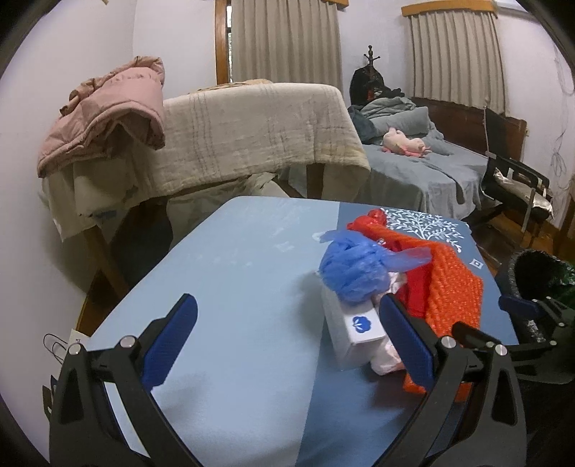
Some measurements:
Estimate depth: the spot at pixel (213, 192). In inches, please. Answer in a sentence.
Measured from the camera, the spot at pixel (213, 192) is 76.7 in away.

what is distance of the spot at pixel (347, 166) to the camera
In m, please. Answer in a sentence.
Looking through the camera, the spot at pixel (347, 166) is about 0.689 m away.

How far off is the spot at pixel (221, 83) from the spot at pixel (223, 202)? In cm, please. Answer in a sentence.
The spot at pixel (221, 83) lies at a distance from the spot at pixel (223, 202) of about 150.3 cm.

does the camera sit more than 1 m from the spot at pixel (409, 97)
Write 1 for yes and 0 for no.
1

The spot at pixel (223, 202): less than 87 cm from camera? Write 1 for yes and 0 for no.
0

